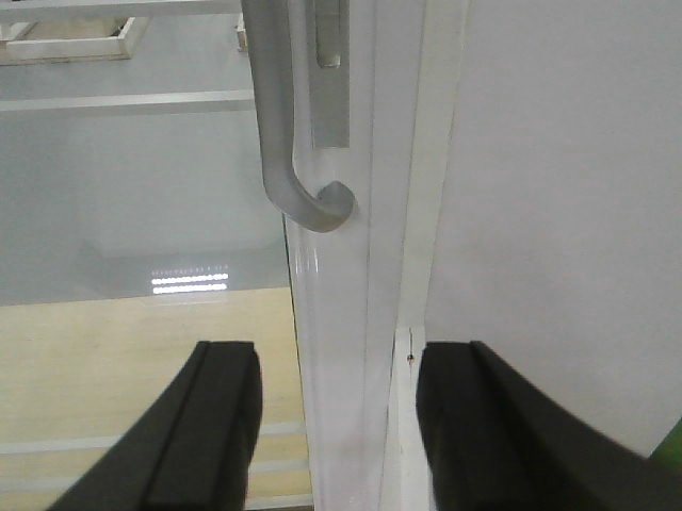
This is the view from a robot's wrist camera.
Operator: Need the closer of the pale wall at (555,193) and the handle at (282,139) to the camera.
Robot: handle
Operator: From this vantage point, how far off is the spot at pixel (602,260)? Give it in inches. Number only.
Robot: 20.7
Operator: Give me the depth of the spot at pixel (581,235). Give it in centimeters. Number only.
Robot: 50.3
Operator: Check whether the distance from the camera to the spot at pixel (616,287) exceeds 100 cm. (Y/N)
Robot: N
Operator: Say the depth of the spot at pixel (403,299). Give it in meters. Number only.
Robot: 0.536
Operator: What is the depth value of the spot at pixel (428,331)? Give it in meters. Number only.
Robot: 0.575
